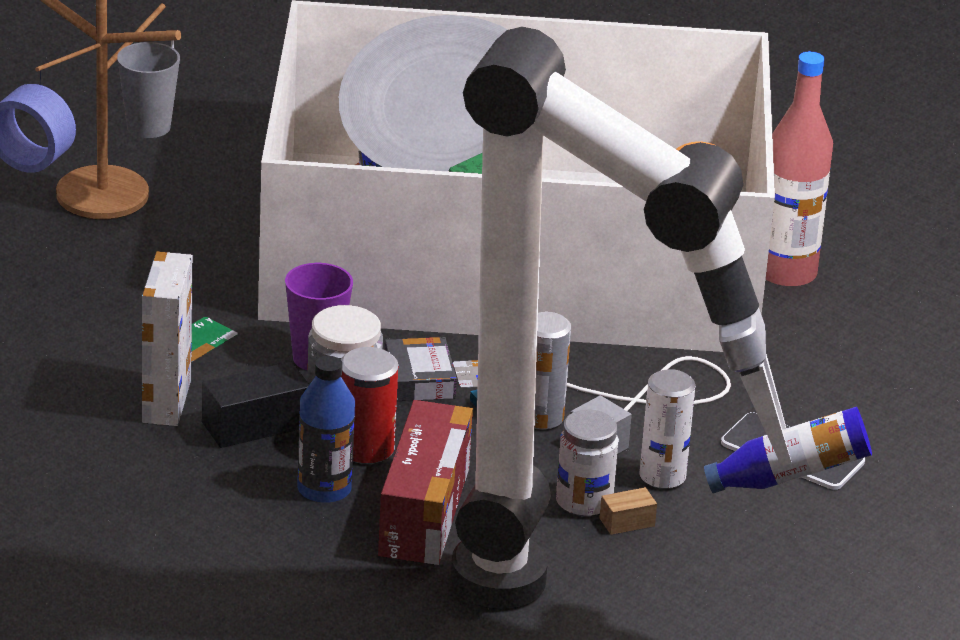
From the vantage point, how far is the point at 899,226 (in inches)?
182.89

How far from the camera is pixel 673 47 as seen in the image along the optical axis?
4.605 meters

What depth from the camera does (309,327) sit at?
13.979 ft

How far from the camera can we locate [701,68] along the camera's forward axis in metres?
4.620

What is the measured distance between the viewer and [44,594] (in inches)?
154.33

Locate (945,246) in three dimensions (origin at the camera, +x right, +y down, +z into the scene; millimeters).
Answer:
(587, -93, 4611)

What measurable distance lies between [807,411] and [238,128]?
919 millimetres

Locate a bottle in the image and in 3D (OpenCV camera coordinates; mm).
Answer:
[326,434], at (-169, 126, 4035)

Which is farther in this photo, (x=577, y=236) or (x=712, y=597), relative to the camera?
(x=577, y=236)

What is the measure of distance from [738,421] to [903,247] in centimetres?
47.2

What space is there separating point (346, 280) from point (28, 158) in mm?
429

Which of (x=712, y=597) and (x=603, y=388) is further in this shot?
(x=603, y=388)

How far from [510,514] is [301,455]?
0.310 meters

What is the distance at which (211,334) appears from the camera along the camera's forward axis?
171.46 inches

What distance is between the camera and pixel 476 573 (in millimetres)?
3933

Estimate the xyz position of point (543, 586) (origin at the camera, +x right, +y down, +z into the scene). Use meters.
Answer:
(0.069, 0.289, 3.959)

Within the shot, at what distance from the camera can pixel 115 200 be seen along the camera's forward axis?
4.573m

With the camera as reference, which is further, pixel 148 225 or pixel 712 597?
pixel 148 225
